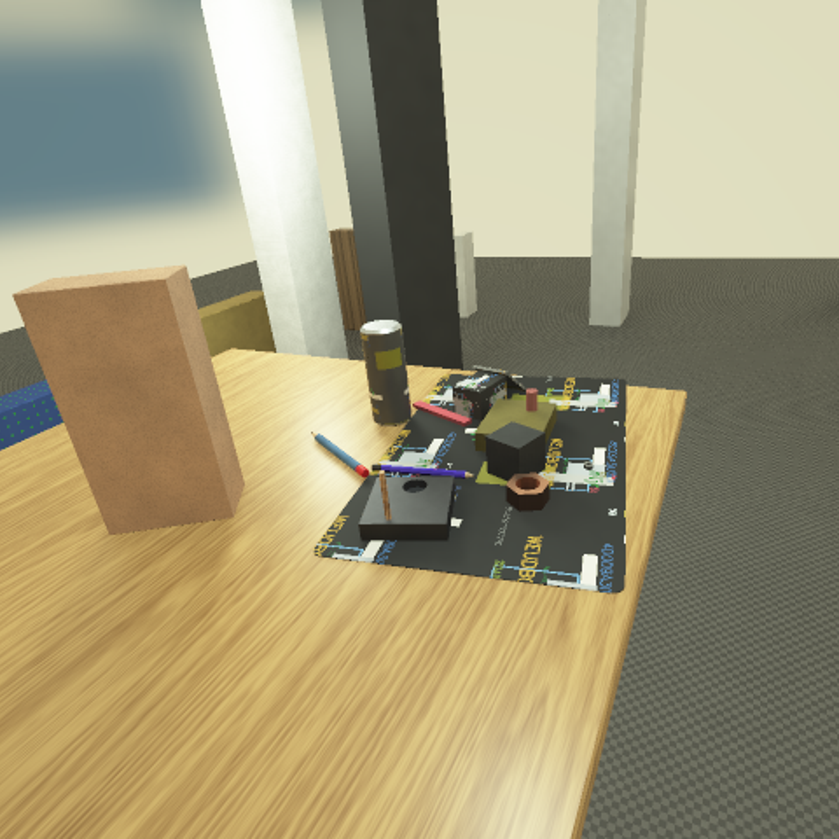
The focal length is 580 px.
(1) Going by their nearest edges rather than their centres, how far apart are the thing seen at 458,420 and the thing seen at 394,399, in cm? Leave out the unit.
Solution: 1.7
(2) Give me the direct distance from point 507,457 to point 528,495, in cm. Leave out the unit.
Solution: 6.0
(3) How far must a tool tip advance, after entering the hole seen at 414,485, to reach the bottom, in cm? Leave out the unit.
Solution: 1.0
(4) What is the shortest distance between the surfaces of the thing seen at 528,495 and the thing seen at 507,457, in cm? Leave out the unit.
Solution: 0.8
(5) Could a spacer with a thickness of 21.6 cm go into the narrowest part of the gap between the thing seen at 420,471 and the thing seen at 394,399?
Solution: no
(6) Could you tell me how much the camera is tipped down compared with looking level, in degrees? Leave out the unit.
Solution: 25
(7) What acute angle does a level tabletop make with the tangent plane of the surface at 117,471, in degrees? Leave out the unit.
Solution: 90
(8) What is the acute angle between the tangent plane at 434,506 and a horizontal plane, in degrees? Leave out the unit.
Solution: 0
